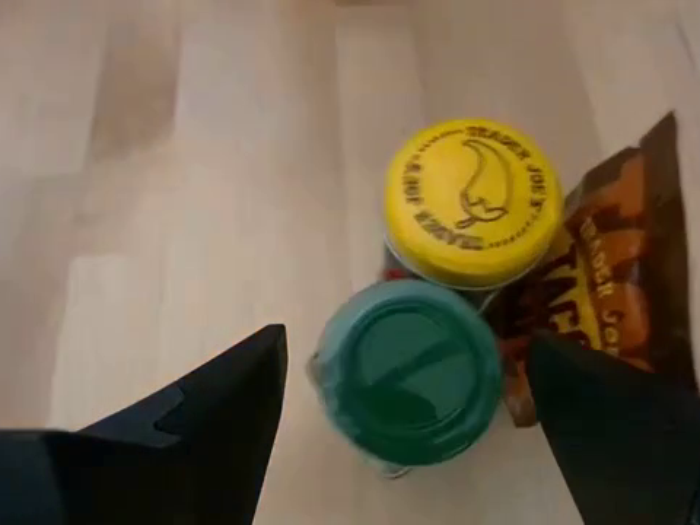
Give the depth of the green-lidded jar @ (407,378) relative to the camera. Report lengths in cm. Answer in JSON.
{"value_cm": 10.9}
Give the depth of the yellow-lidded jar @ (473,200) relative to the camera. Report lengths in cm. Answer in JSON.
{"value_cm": 12.4}
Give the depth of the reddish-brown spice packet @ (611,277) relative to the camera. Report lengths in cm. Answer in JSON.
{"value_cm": 12.4}
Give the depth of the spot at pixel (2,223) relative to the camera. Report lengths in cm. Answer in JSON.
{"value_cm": 24.4}
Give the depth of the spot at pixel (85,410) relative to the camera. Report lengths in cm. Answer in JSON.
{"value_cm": 21.1}
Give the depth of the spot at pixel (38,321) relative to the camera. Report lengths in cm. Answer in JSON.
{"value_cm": 22.5}
